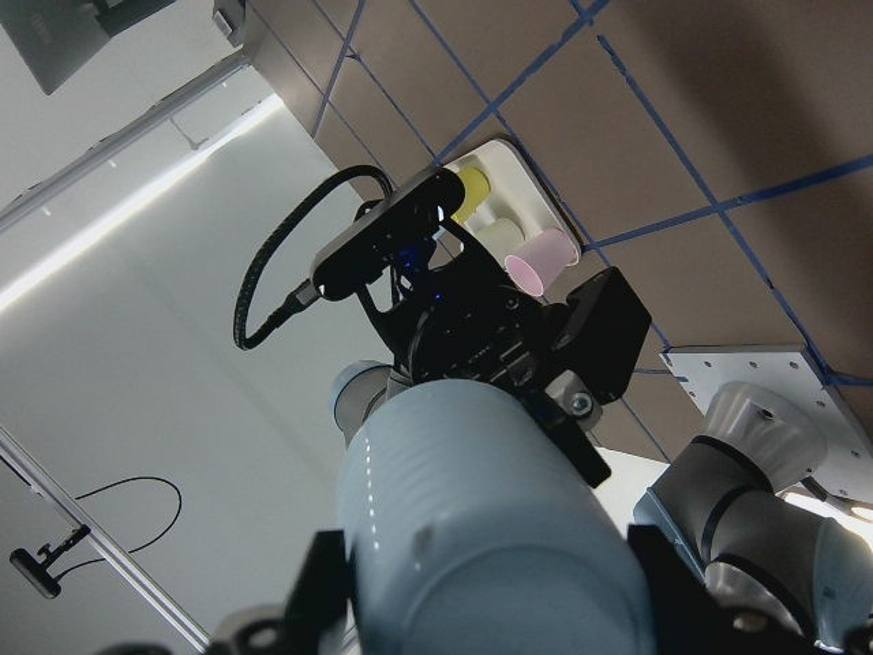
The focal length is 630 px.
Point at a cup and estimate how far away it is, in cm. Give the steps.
Location: (538, 262)
Edge pixels: (524, 243), (557, 275)
Size in pixels = sqrt((557 - 524)**2 + (275 - 243)**2) = 46 px
Real size ~ 6.7 cm
Distance = focal length * real size / size in pixels = 630 * 6.7 / 46 = 91.8 cm
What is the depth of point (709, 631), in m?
0.108
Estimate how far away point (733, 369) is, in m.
0.834
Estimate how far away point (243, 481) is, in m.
2.282
